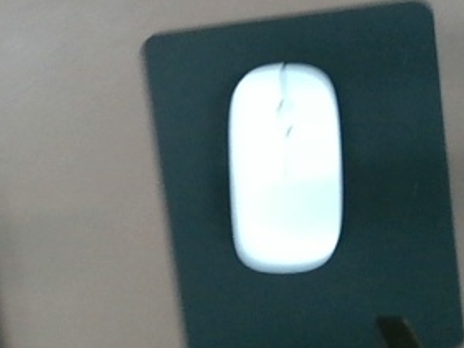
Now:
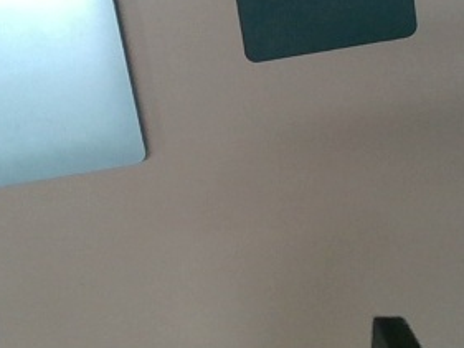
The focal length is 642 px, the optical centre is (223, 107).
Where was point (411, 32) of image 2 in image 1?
[457, 341]
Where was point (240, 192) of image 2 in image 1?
out of view
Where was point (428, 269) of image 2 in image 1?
out of view
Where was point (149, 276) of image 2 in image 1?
out of view
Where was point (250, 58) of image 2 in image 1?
out of view
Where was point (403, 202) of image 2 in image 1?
out of view
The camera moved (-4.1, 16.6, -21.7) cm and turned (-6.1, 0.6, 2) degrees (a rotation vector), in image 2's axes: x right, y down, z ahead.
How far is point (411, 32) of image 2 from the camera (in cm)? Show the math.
In image 1: (457, 341)
Lens distortion: small
Corrected for the turn = (457, 341) rotated by (6.1, -0.6, -2) degrees = (449, 258)
Parallax in y = 258 − 32 = 226 px
Pixels from centre = 258 − 107 = 151 px
Depth = (focal length × move down − pixels from centre × move ahead) / parallax = (642 × 16.6 − 151 × (-21.7)) / 226 = (10657.2 − (-3276.7)) / 226 = 13933.9 / 226 = 61.7 cm
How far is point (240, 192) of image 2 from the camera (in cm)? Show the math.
In image 1: out of view, so can't triangulate
Depth by eye ≈ 64.5 cm
